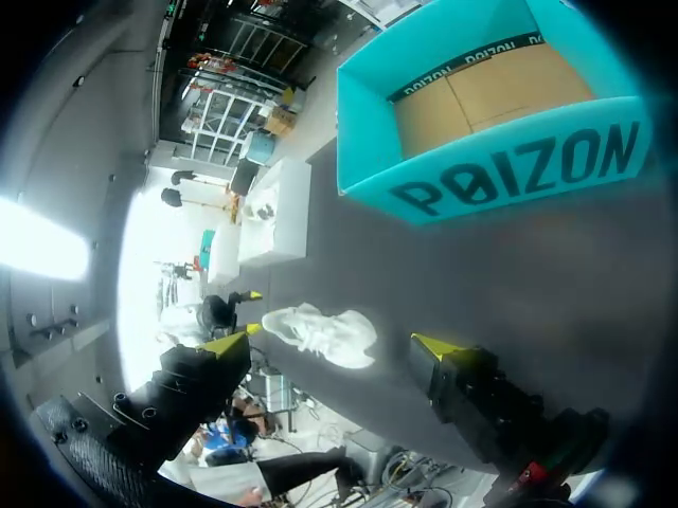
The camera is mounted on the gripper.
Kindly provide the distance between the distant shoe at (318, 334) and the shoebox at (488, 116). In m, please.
around 0.46 m
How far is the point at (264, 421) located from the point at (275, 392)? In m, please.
around 0.81 m
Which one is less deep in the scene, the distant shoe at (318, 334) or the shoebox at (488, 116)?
the shoebox
